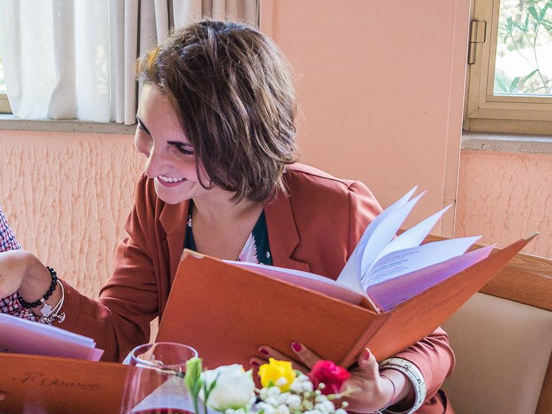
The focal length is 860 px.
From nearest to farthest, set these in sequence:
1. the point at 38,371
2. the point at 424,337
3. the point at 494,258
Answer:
the point at 38,371, the point at 494,258, the point at 424,337

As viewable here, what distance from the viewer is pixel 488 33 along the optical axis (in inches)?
93.0

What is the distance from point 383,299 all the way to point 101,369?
15.7 inches

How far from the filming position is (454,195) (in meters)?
2.18

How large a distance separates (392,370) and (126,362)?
0.52 meters

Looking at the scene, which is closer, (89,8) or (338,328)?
(338,328)

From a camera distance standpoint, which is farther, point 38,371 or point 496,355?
point 496,355

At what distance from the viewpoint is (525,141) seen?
2242 millimetres

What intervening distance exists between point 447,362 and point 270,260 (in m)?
0.33

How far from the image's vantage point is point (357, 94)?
2.14 m

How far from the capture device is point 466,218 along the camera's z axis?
7.54 ft

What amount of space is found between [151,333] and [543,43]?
129 cm

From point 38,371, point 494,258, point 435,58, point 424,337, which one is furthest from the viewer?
point 435,58

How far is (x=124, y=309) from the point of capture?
1583 millimetres

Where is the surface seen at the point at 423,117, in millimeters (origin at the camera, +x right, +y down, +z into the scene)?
(345, -214, 2132)

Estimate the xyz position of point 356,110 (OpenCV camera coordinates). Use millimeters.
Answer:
(191, -234, 2146)

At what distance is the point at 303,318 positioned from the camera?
40.8 inches

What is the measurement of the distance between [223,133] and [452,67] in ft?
2.93

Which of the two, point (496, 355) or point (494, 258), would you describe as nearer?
point (494, 258)

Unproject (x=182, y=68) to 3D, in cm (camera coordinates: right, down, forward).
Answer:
(-16, -23, 142)

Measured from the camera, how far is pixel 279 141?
4.90 ft

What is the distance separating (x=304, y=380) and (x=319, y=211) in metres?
0.82

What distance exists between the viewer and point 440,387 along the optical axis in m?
1.50
